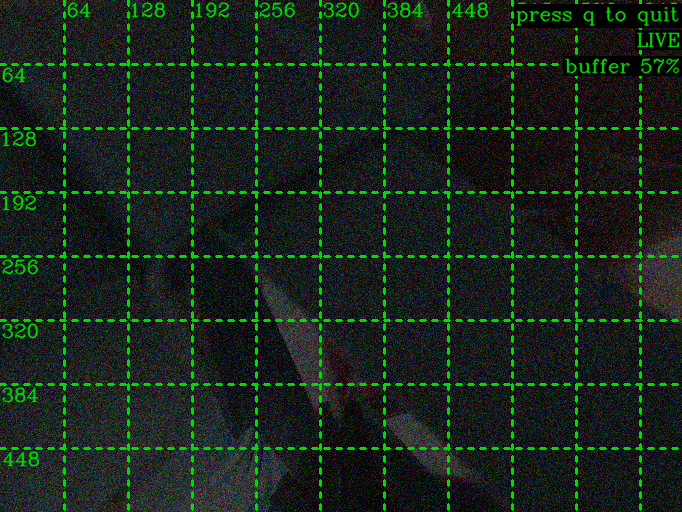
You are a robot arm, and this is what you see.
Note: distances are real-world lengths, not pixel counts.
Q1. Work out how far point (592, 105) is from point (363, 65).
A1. 9cm

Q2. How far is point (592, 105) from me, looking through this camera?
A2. 11cm

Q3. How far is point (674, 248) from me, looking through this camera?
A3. 12cm

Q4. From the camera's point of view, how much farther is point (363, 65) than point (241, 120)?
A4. 3cm

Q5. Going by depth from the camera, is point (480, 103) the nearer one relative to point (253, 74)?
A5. no

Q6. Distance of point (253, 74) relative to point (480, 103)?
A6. 10cm

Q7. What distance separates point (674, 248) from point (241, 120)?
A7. 17cm

